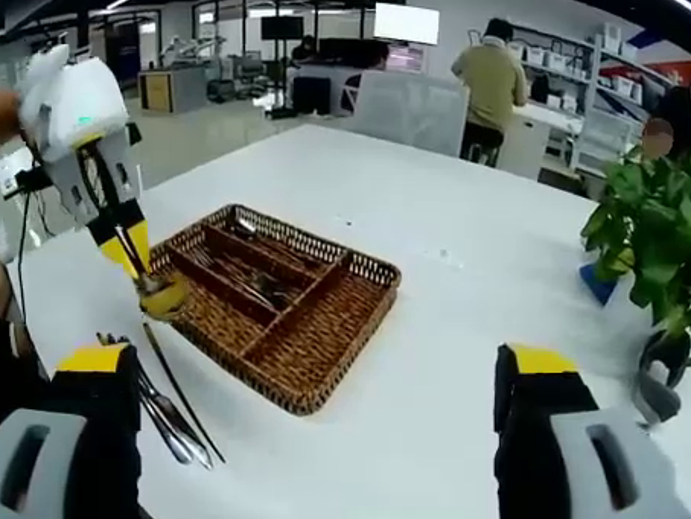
Q: Who's closer to the camera, the loose cutlery at (171, 425) or the basket at (317, 338)?
A: The loose cutlery.
Q: Who's closer to the camera, the surface at (238, 358) or the surface at (159, 166)?
A: The surface at (238, 358).
Q: Who's closer to the camera, the surface at (414, 139) or the surface at (219, 229)?
A: The surface at (219, 229).
Q: Who's closer to the camera, the surface at (212, 37) or the surface at (493, 46)?
A: The surface at (493, 46).
